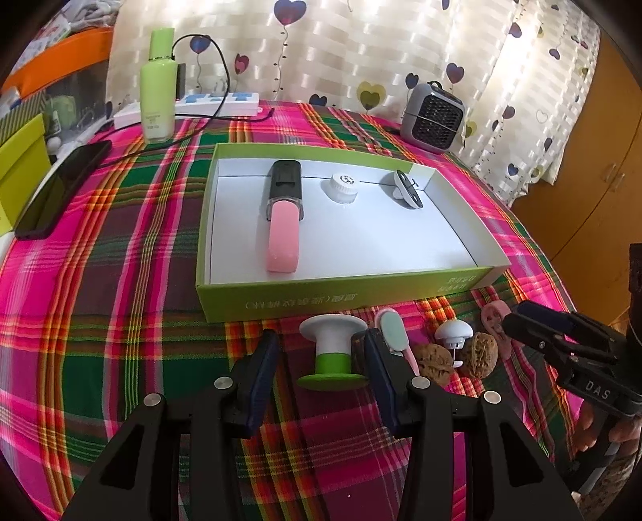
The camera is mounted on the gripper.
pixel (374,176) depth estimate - 24.0 cm.
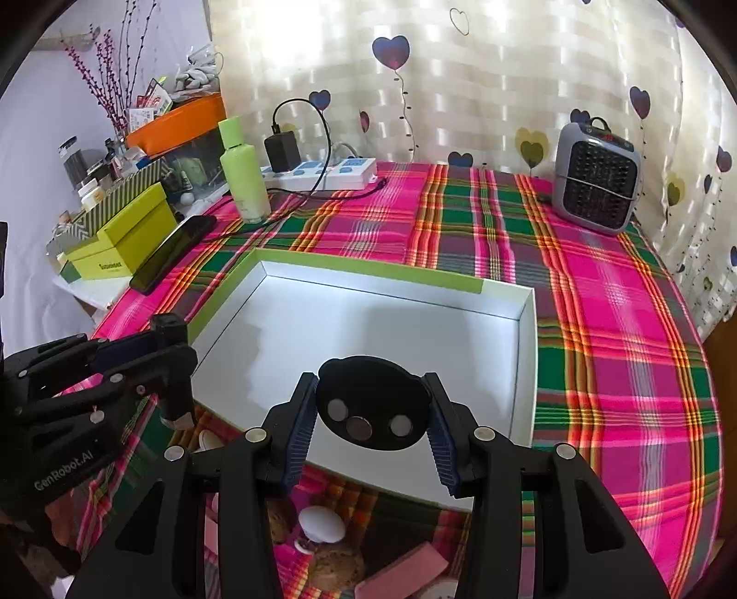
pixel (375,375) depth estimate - 10.0 cm.
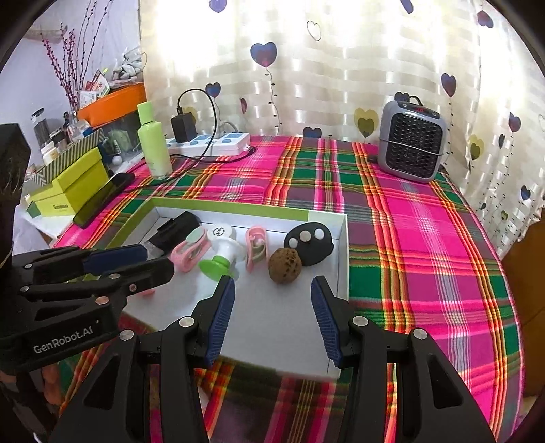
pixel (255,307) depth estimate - 16.6 cm.
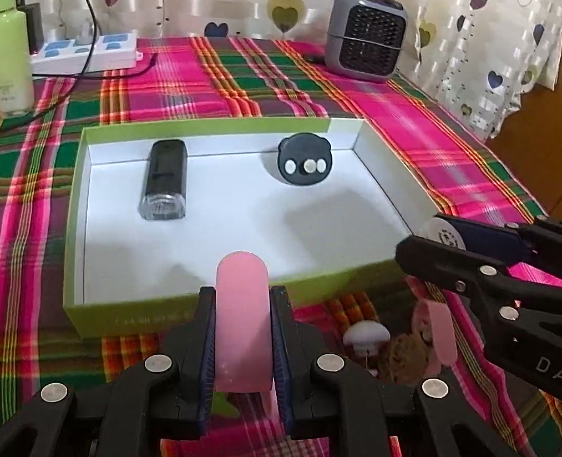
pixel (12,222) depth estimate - 18.1 cm.
